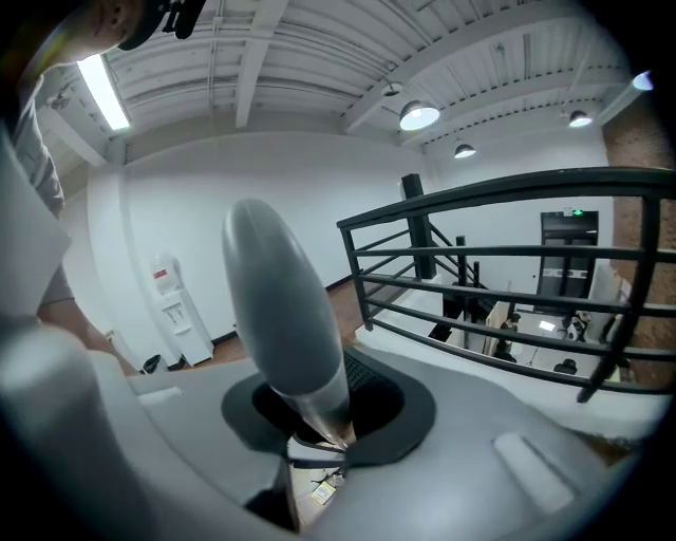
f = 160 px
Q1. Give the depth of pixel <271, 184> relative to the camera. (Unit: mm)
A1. 1989mm.

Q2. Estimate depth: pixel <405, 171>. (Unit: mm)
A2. 3587mm.

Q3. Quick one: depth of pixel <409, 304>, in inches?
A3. 57.9in.

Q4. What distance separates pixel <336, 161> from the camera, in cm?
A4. 248.1cm.

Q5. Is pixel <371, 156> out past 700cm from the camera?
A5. No.

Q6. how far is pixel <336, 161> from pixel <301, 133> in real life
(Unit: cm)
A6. 74.6cm.

